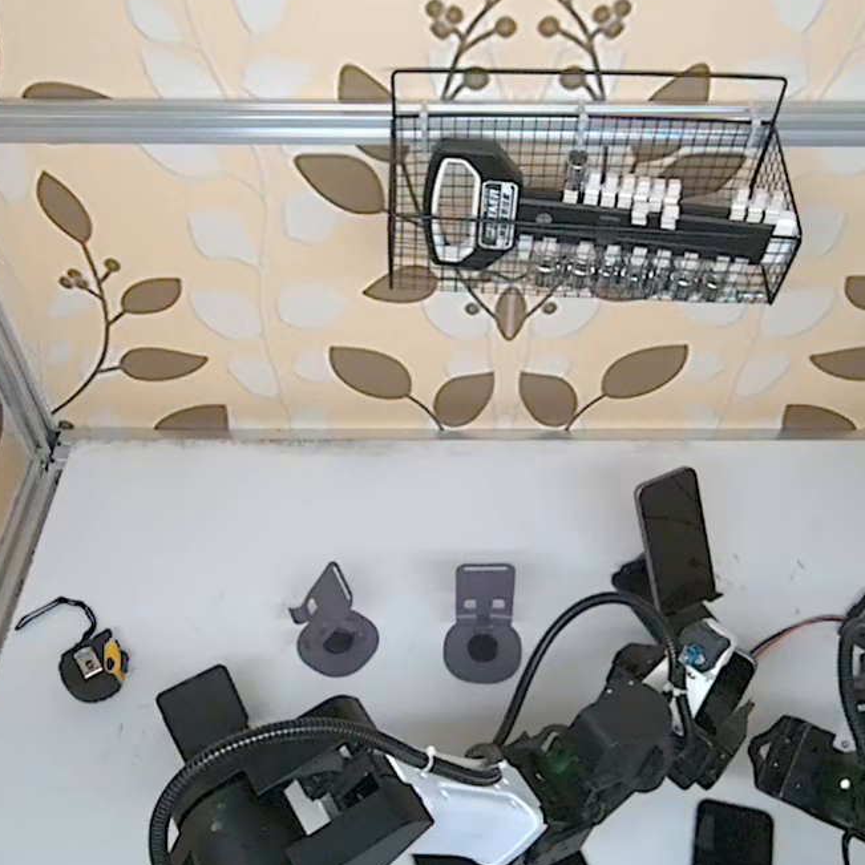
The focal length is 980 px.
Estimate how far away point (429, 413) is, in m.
1.249
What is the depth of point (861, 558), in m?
1.113
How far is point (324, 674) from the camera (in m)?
1.016
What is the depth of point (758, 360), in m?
1.179
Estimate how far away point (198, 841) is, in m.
0.540
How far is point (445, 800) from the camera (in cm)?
58.2
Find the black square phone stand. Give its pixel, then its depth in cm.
(203, 710), 88.1 cm
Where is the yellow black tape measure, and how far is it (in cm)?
(104, 662), 98.8 cm
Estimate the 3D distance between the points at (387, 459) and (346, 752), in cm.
68.0
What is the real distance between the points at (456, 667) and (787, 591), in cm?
37.9
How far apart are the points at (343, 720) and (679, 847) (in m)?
0.468
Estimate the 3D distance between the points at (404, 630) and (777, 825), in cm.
41.4
